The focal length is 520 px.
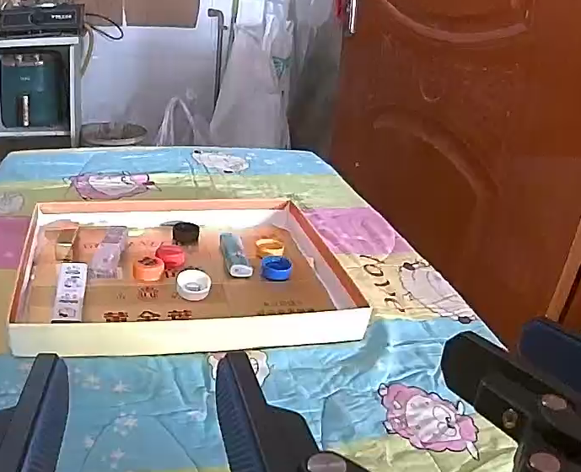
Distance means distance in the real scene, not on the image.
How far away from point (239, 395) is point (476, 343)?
7.8 cm

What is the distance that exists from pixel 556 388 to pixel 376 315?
37.3cm

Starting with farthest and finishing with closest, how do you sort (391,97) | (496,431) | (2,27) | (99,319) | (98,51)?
1. (98,51)
2. (2,27)
3. (391,97)
4. (99,319)
5. (496,431)

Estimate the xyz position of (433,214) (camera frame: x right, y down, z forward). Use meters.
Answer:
(0.288, -0.041, 1.005)

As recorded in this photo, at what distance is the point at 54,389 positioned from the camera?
0.099m

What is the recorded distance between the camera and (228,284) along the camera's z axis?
491 millimetres

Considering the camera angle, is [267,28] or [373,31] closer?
[373,31]

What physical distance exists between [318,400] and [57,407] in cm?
30.1

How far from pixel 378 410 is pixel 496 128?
607mm

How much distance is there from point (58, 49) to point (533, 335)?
6.336 feet

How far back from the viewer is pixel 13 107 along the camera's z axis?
67.59 inches

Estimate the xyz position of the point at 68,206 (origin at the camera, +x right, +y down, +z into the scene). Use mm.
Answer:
(-245, -34, 539)

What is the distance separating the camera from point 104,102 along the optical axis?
7.121 feet

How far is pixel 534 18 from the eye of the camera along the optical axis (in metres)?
0.693

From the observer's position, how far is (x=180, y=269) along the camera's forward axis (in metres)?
0.497

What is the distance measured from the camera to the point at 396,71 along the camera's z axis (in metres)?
1.089

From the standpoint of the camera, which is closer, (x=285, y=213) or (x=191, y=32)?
(x=285, y=213)

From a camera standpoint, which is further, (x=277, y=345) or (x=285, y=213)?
(x=285, y=213)

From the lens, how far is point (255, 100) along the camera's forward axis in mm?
1698

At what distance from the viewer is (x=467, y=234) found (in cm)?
91.1

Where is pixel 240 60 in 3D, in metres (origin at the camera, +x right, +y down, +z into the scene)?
(-0.157, -0.624, 1.771)

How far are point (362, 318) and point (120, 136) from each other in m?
1.853

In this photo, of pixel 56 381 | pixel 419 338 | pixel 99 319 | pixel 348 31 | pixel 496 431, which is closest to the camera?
pixel 56 381
